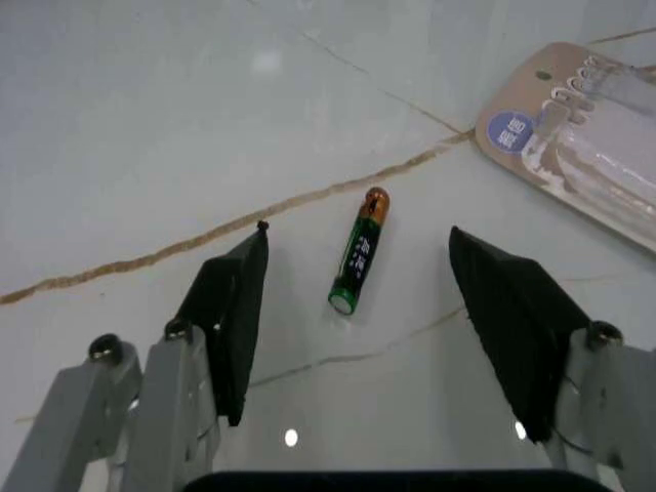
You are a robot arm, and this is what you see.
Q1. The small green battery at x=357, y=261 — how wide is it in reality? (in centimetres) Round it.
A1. 1 cm

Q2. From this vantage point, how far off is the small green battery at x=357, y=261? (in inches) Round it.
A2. 5 in

